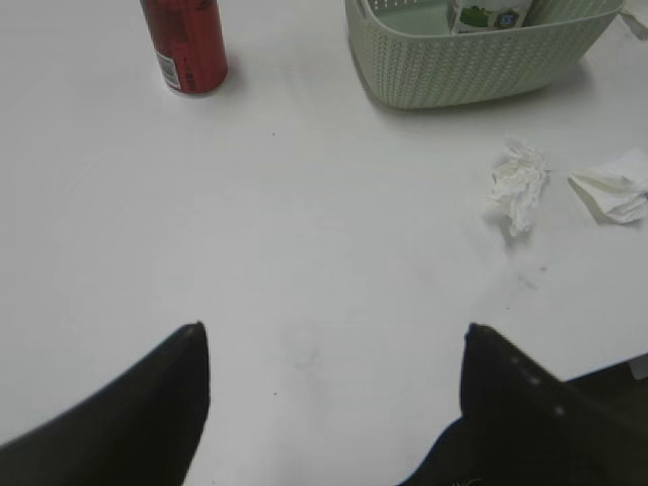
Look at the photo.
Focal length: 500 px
Q1. Where along the depth axis is the tissue seen at (618,184), counting from the camera (cm)?
A1. 39.4

Q2. is the tissue seen at (618,184) left of the jaws
Write 1 for yes and 0 for no.
A2. 0

Q3. Estimate depth: the basket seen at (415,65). I need it in cm.
A3. 37.1

Q4. Please state the horizontal and vertical adjustment that aligns the gripper's axis with the basket. I need it in cm. Use signs: + is right and up.
A4. [6.4, 5.1]

